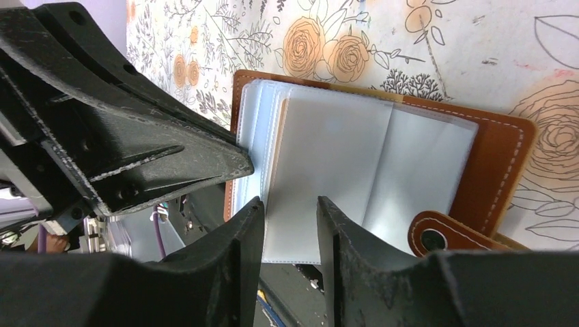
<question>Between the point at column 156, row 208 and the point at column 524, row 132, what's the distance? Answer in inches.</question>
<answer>18.5 in</answer>
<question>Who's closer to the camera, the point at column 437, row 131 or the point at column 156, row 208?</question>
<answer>the point at column 437, row 131</answer>
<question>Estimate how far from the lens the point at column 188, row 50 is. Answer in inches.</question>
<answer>12.9 in</answer>
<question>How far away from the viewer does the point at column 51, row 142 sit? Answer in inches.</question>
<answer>5.2 in</answer>
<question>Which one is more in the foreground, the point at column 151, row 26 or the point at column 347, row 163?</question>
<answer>the point at column 347, row 163</answer>
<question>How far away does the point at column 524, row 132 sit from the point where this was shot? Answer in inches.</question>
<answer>4.2 in</answer>
